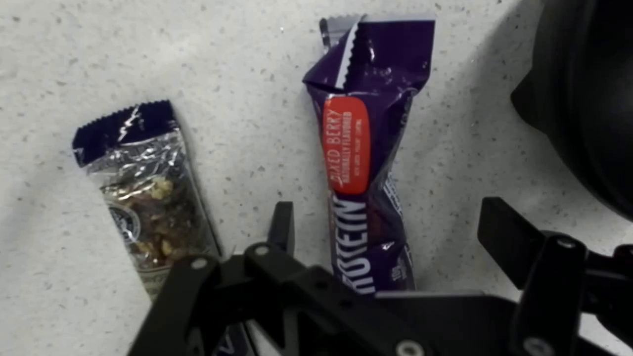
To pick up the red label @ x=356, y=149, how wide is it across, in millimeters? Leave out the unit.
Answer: 18
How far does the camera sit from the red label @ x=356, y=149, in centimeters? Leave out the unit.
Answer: 13.4
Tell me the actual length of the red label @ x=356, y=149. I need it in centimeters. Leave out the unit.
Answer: 3.7
